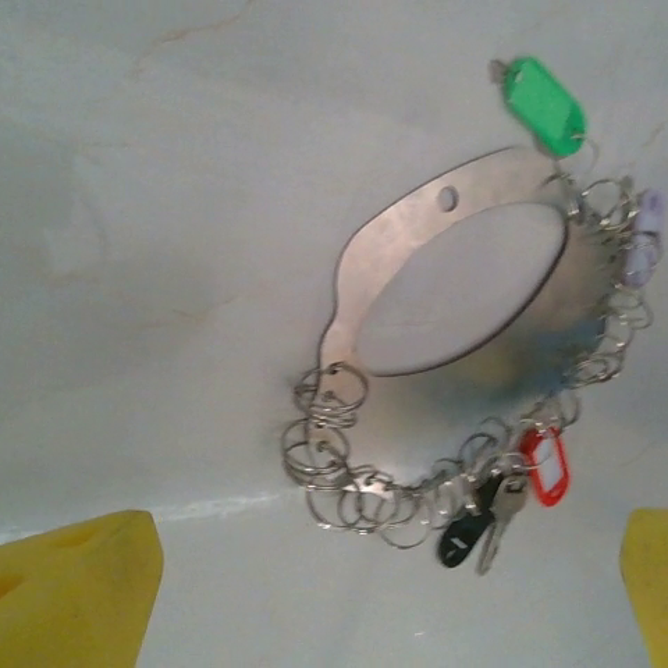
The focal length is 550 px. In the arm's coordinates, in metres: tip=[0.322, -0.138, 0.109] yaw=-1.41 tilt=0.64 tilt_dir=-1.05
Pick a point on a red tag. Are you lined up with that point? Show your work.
Red tag: at (546, 464)
Where the gripper would land if it went straight down: (220, 392)
Gap right in the picture ≈ 0.156 m
Gap up in the picture ≈ -0.071 m
Picture right, in the arm's axes = (cos(yaw), sin(yaw)) = (cos(-1.41), sin(-1.41)) = (0.160, -0.987)
Picture up, in the arm's axes = (-sin(yaw), cos(yaw)) = (0.987, 0.160)
Move = gap right · picture right + gap up · picture up = 0.156 · (0.160, -0.987) + (-0.071) · (0.987, 0.160) = (-0.045, -0.165) m
Target = tip + move = (0.322, -0.138) + (-0.045, -0.165) = (0.277, -0.303) m
Distance to move = √((-0.045)² + (-0.165)²) = 0.171 m
Lined up (within 0.02 m)? 0.171 ≥ 0.02, so no
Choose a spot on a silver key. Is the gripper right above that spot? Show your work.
Silver key: at (496, 523)
Where the gripper would land if it went straight down: (220, 392)
Gap right in the picture ≈ 0.124 m
Gap up in the picture ≈ -0.092 m
Picture right, in the arm's axes = (cos(yaw), sin(yaw)) = (cos(-1.41), sin(-1.41)) = (0.160, -0.987)
Picture up, in the arm's axes = (-sin(yaw), cos(yaw)) = (0.987, 0.160)
Move = gap right · picture right + gap up · picture up = 0.124 · (0.160, -0.987) + (-0.092) · (0.987, 0.160) = (-0.071, -0.137) m
Target = tip + move = (0.322, -0.138) + (-0.071, -0.137) = (0.251, -0.275) m
Distance to move = √((-0.071)² + (-0.137)²) = 0.154 m
Lined up (within 0.02 m)? 0.154 ≥ 0.02, so no
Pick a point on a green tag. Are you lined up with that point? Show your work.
Green tag: at (544, 105)
Where the gripper would land if it went straight down: (220, 392)
Gap right in the picture ≈ 0.132 m
Gap up in the picture ≈ 0.092 m
Picture right, in the arm's axes = (cos(yaw), sin(yaw)) = (cos(-1.41), sin(-1.41)) = (0.160, -0.987)
Picture up, in the arm's axes = (-sin(yaw), cos(yaw)) = (0.987, 0.160)
Move = gap right · picture right + gap up · picture up = 0.132 · (0.160, -0.987) + 0.092 · (0.987, 0.160) = (0.112, -0.116) m
Target = tip + move = (0.322, -0.138) + (0.112, -0.116) = (0.434, -0.254) m
Distance to move = √(0.112² + (-0.116)²) = 0.161 m
Lined up (within 0.02 m)? 0.161 ≥ 0.02, so no
